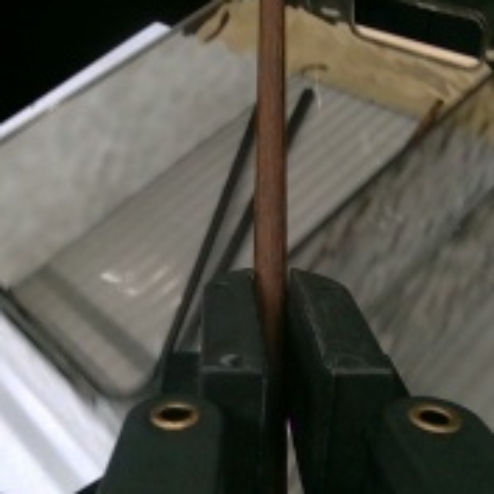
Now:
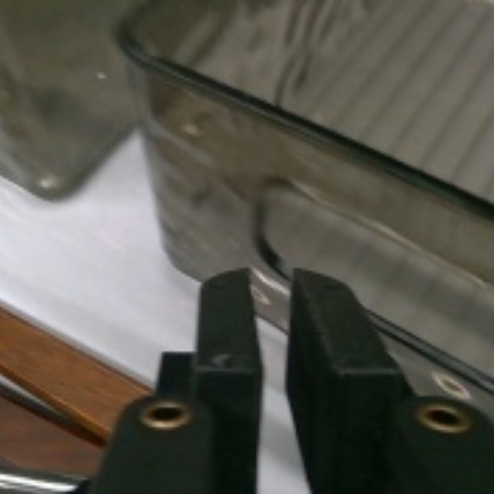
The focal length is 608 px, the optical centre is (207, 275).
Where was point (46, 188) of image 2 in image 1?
out of view
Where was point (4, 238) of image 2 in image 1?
out of view
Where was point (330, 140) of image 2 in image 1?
moved
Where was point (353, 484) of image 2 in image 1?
on the gripper
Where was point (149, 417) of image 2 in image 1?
on the gripper
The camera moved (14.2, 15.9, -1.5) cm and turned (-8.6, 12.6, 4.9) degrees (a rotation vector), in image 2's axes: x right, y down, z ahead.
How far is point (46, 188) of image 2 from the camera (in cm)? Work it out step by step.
Same point in image 1: out of view, so can't triangulate
Depth by eye ≈ 18.5 cm
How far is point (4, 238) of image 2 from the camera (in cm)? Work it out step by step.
Same point in image 1: out of view, so can't triangulate
Depth by eye ≈ 18.4 cm
